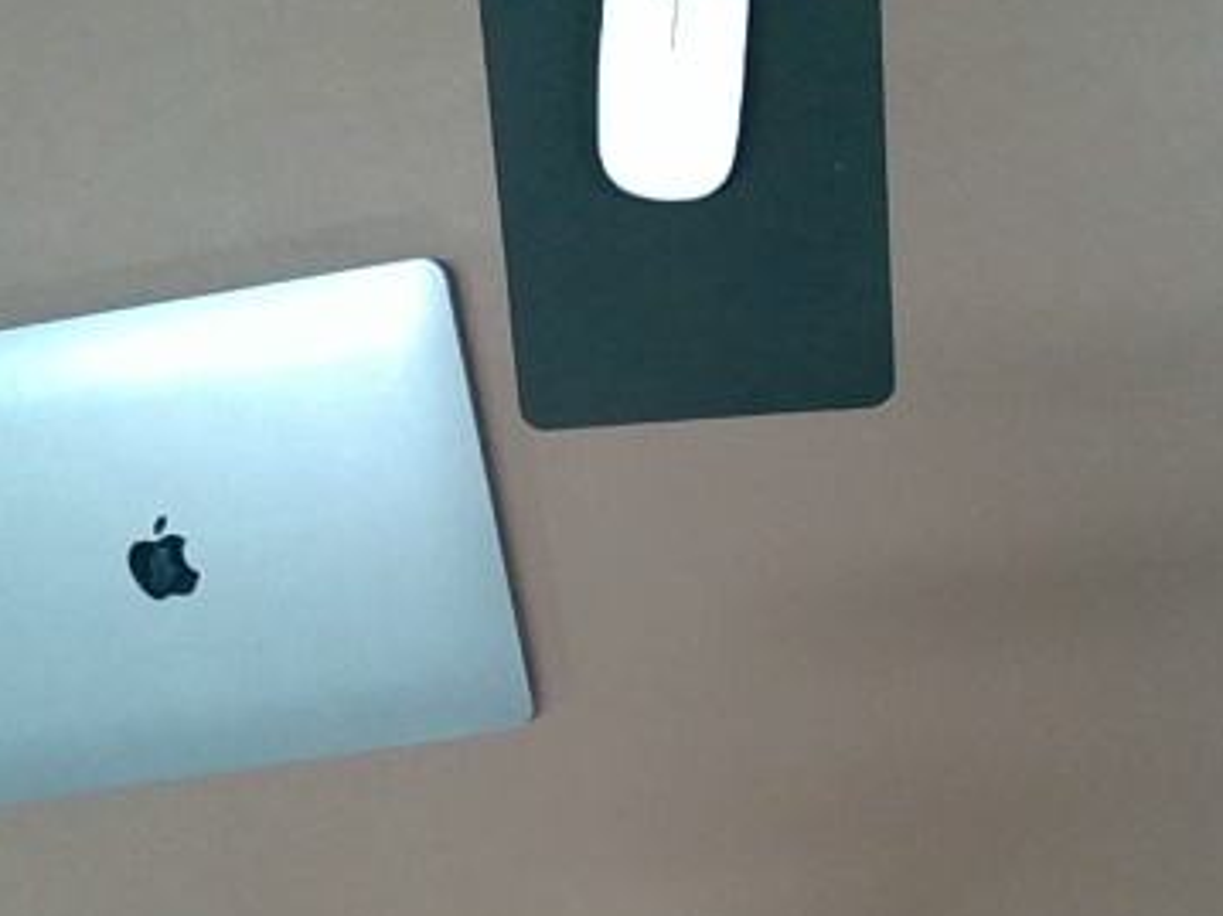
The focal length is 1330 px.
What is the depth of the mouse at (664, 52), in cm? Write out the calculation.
Physical span ≈ 6.0 cm
Edges: (597, 52), (747, 52)
Apparent span = 747 - 597 = 150 px
Distance from the camera = focal length · physical span / apparent span = 1330 · 6.0 / 150 = 53.2 cm
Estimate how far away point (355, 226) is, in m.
0.56
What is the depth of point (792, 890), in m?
0.64
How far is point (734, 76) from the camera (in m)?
0.53
